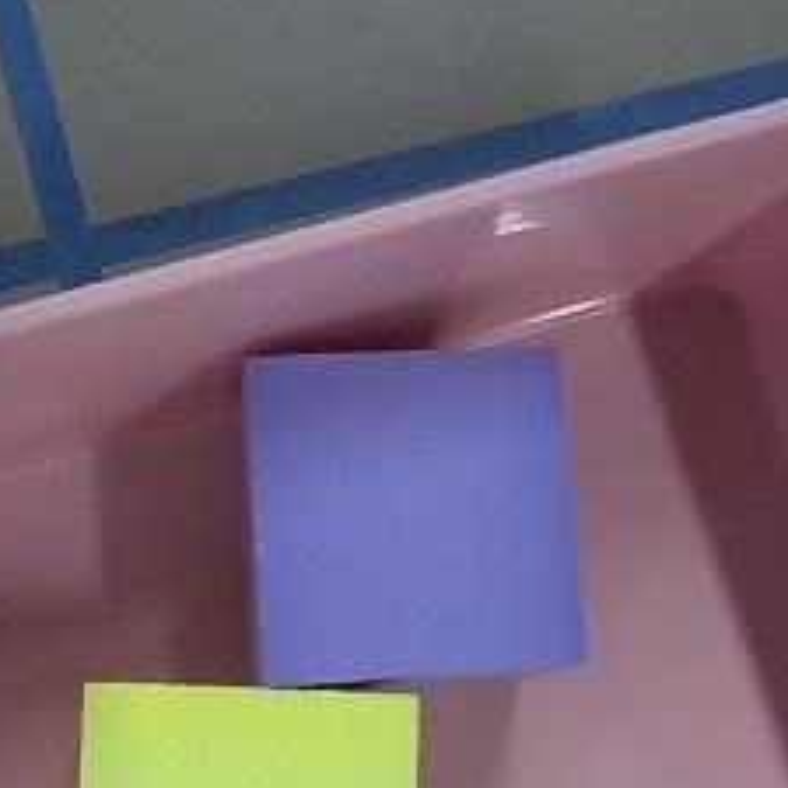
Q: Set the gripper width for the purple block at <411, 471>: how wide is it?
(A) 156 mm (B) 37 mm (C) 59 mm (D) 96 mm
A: C
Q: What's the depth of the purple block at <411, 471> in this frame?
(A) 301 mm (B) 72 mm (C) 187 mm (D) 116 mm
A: A
